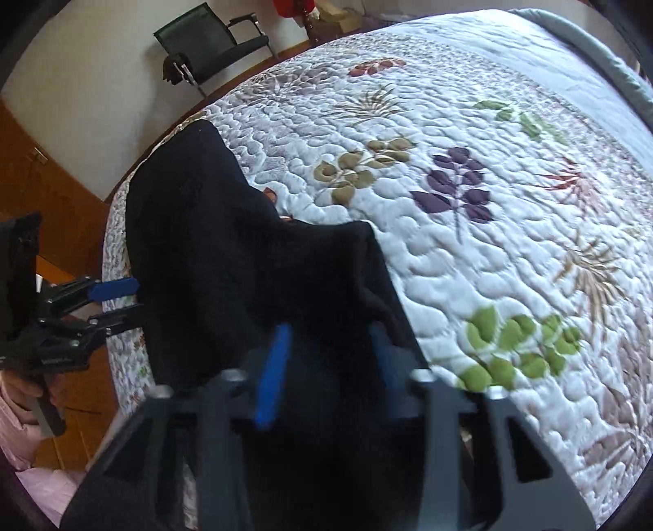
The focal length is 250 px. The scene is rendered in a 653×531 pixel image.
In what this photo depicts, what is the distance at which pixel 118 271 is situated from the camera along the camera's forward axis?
0.25m

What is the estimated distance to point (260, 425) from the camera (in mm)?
59

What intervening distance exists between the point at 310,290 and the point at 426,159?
0.479ft

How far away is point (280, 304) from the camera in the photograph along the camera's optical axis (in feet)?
0.49

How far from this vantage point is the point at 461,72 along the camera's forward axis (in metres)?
0.25

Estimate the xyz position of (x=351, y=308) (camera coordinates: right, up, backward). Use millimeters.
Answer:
(12, -20, -127)

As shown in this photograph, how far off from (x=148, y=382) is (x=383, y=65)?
1.663ft

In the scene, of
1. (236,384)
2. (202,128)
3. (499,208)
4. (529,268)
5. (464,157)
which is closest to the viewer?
(236,384)

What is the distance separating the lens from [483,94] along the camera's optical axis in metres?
0.22

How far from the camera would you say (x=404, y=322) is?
138mm

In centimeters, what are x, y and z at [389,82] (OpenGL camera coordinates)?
(8.1, 24.6, -25.7)

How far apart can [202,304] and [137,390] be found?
153 mm

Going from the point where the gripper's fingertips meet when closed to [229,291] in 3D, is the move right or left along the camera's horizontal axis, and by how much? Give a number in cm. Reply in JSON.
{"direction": "left", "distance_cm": 6.6}

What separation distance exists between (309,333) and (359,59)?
17.24 inches

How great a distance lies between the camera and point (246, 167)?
242mm

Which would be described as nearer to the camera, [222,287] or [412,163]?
[222,287]

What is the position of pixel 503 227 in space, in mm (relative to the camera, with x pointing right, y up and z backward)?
(127, 30, -148)

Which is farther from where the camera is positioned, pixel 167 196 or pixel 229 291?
pixel 167 196

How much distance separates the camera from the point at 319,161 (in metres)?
0.21

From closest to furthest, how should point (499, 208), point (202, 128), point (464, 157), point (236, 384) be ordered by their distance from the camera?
point (236, 384), point (499, 208), point (464, 157), point (202, 128)

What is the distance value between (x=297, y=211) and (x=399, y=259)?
0.291ft

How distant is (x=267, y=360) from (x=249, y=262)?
0.09m

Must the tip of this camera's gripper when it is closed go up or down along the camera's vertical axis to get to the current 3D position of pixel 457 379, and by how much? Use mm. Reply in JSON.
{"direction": "down", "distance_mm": 28}

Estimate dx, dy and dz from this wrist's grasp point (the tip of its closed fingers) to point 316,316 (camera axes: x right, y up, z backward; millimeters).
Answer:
(-8, 10, -7)

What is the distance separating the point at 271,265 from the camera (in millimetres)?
157

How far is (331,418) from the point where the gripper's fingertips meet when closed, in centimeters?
4.4
